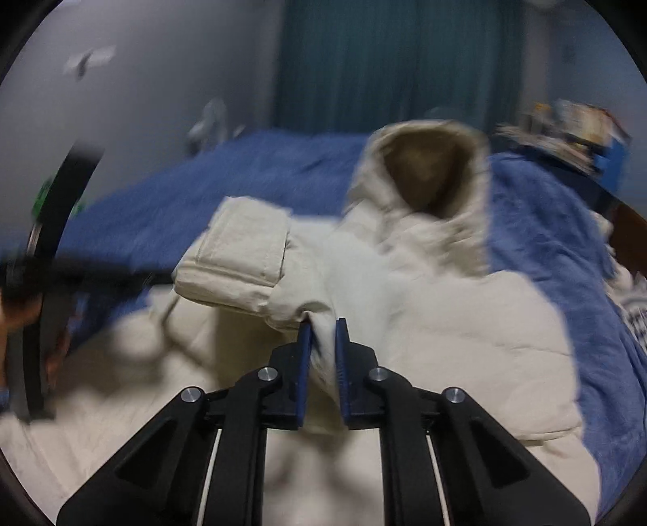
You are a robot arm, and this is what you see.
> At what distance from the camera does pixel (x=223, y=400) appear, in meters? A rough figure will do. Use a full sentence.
Pixel (x=223, y=400) is at a depth of 0.07 m.
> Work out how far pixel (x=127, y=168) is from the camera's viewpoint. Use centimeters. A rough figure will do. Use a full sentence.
Seen from the camera, pixel (x=127, y=168) lies at a depth of 119 cm.
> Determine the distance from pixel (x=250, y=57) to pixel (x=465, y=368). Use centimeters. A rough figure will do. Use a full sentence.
Pixel (x=250, y=57) and pixel (x=465, y=368) are 272 cm apart.
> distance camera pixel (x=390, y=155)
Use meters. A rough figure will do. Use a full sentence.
The camera sees pixel (x=390, y=155) at a depth of 0.44 m.
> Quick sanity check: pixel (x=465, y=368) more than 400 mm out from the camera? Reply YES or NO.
NO
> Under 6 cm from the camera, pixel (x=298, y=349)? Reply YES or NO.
NO
